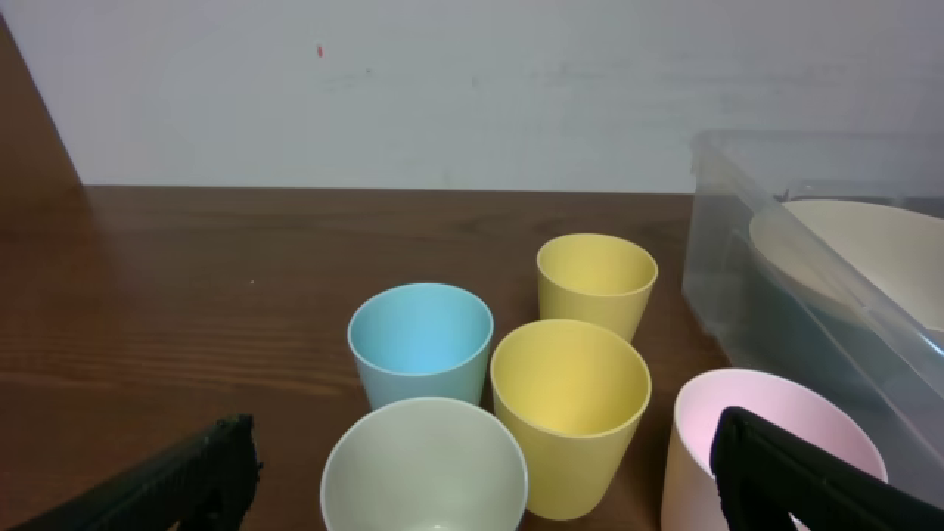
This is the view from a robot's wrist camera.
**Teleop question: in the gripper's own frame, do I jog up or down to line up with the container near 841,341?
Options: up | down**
down

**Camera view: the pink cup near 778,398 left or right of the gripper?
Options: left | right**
right

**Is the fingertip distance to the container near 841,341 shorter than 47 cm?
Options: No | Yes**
Yes

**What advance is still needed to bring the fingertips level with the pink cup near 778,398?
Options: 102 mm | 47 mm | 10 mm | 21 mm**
102 mm

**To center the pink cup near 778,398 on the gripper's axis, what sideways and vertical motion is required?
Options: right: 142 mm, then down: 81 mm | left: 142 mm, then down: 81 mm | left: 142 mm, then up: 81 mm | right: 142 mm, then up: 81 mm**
right: 142 mm, then down: 81 mm

